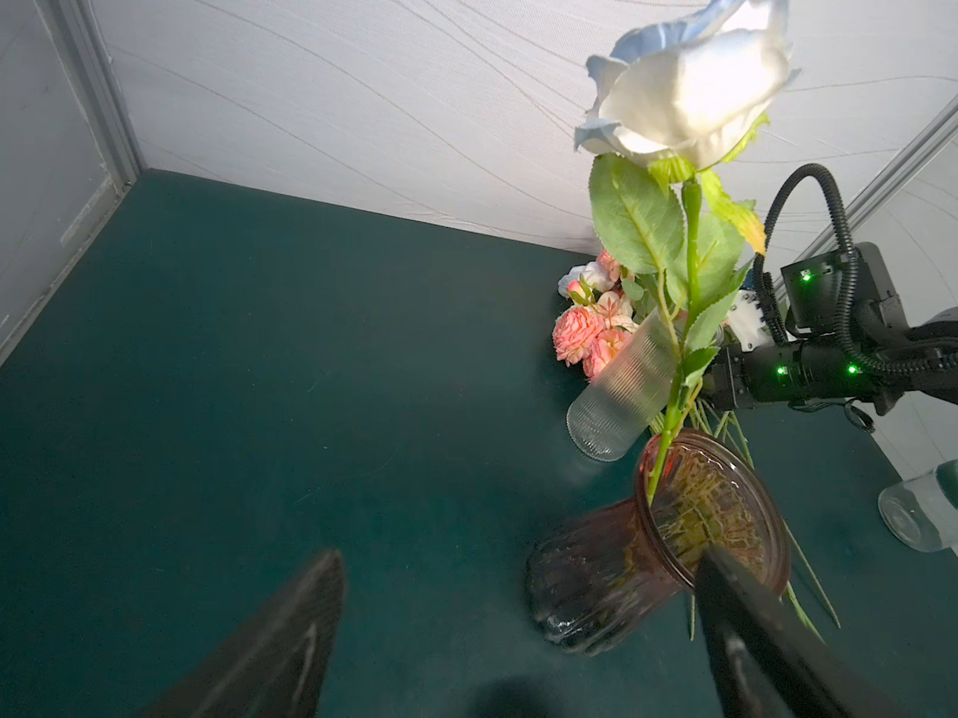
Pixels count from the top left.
> How far must I translate sideways so my jaws align with the vase at x=618, y=559? Roughly is fine.
Right by 7 centimeters.
> Does reaching the coral bloom at x=578, y=325 mean moving the hand left or right?
Right.
> Along the gripper's pointing direction, how far is the fingertip plane from the coral bloom at x=578, y=325? Roughly is fine.
Roughly 41 centimeters.
> Distance from the jaw tips to the vase at x=618, y=559 along the approach axis? Roughly is fine.
Roughly 12 centimeters.
